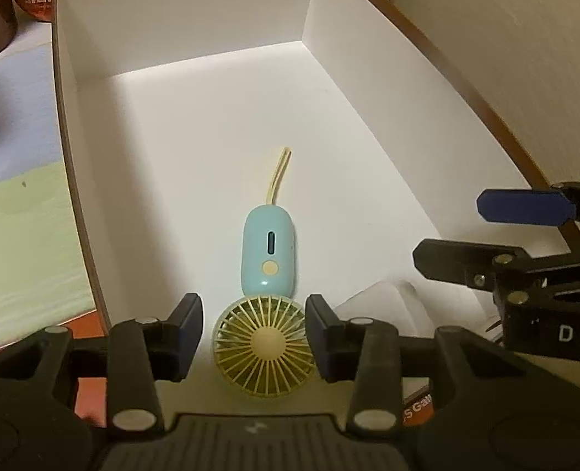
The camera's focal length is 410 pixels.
How far from the camera would you say the surface at x=396, y=216 is? Report lengths in centimeters. Leave out the unit.
32.4
How far from the camera would you say the surface at x=570, y=104 is? Report lengths in centimeters. Leave out the unit.
54.3
How far from the camera would you say the surface at x=531, y=164 is? Report lengths in centimeters. Leave out the unit.
22.1
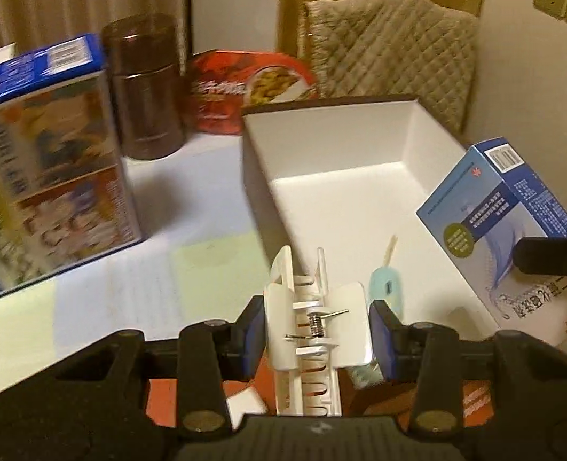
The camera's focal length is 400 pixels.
How far from the camera would you say the pale checked tabletop at x=204, y=266 is? Report lengths in centimeters. Leave out the unit.
43.1
How far from the camera would you say the surface at x=282, y=24 is? Report lengths in centimeters. Leave out the unit.
62.2
How far from the camera would you say the surface at x=16, y=80 is? Report lengths in centimeters. Leave out the unit.
26.8
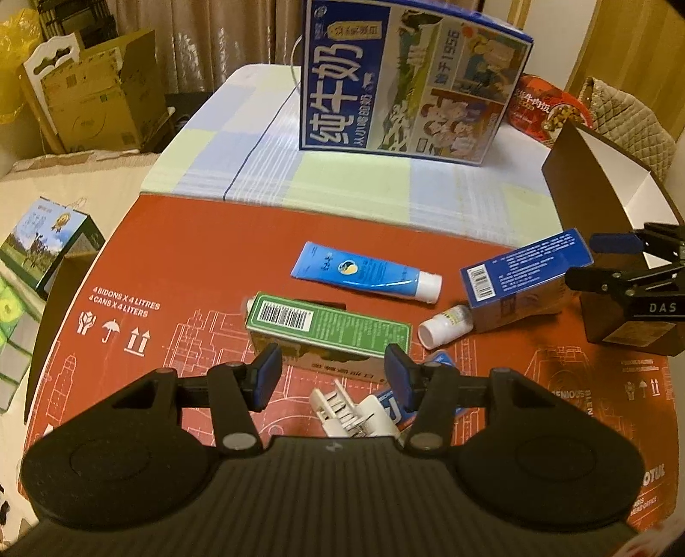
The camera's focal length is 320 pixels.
How far from the camera would you say the surface at x=347, y=180 is? Report lengths in centimeters. Leave out the unit.
38.9
How far from the camera would you say the green box at x=330, y=328 is? Report lengths in centimeters. Leave out the unit.
21.7
How far from the camera would you say the blue box at x=527, y=274 is? Report lengths in centimeters. Leave out the unit.
22.6
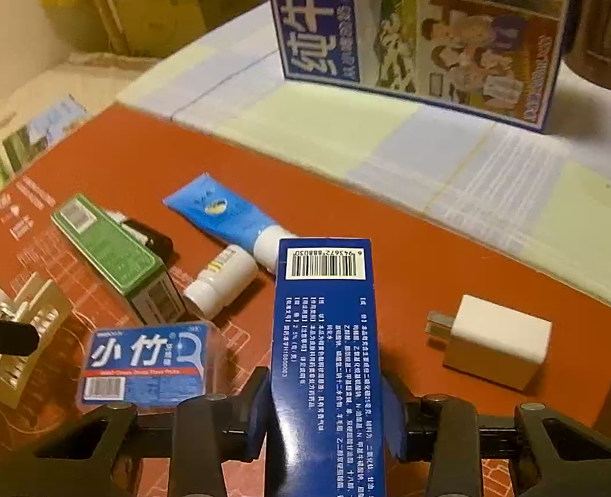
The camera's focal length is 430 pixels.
How far from the camera would you say the pale checked cloth at x=443, y=150 is? Report lengths in centimeters. Leave out the unit.
35.3
How far from the camera would you say the surface at x=59, y=29 is? Report lengths in centimeters. Leave out the unit.
137.5
How far from the camera would you say the surface at x=428, y=333 is? Report lengths in centimeters. Leave out the unit.
24.8
